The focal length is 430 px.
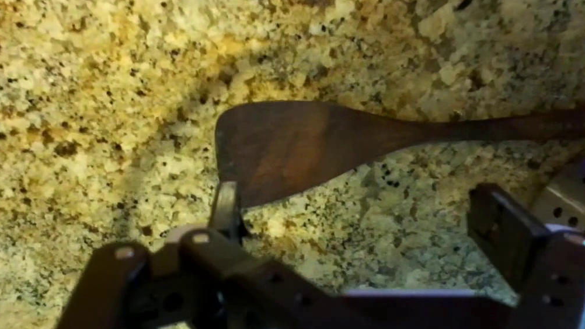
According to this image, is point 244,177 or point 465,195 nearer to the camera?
point 244,177

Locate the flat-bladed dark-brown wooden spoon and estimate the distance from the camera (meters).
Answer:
[359,136], 0.306 meters

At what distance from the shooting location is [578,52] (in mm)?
312

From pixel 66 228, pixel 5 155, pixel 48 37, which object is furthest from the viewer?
pixel 66 228

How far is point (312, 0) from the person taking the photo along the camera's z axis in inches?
10.96

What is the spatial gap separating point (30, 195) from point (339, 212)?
22.7 centimetres

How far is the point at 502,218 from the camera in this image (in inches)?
5.59

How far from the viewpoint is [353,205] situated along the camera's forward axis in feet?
1.092

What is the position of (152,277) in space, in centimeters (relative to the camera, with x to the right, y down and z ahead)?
(-3.6, 2.9, 10.7)

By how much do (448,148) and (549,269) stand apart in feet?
0.780

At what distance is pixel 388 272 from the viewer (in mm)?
358

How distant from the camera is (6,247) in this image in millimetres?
311

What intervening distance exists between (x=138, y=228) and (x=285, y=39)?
17.5 cm

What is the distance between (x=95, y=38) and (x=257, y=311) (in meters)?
0.243

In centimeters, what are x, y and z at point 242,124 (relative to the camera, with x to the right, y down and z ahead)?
(-3.2, -2.6, 27.5)

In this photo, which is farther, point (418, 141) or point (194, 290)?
point (418, 141)

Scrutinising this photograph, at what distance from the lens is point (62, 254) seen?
1.044 ft

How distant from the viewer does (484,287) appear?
375 mm
